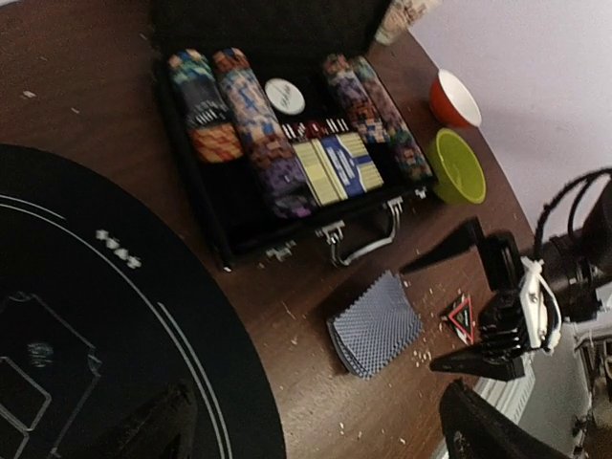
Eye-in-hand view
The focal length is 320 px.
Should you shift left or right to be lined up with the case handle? right
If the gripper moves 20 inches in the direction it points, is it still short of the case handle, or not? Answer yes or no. no
